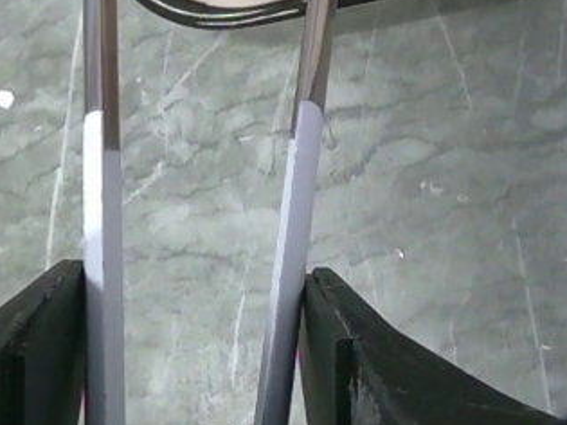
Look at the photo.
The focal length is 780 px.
Input: Give me the range from the camera to the surface at <465, 409>. (in inches)
Output: 3.1
Input: Depth of the surface at <258, 74> from the viewer? (in inches)
Output: 9.3
Input: Depth to the surface at <546, 341>, please. (in inches)
Output: 8.7
Input: Pick the farther one: the surface at <74, 123> or the surface at <510, 299>.
Output: surface at <74, 123>
Input: Checking: how far is the surface at <123, 18> from my camera right now? (in inches)
Output: 9.7
Input: Depth reading at the surface at <20, 283>? (in inches)
Output: 11.1
Input: From the surface at <465, 409>, how far is the surface at <546, 341>? (in inches)
Output: 6.0
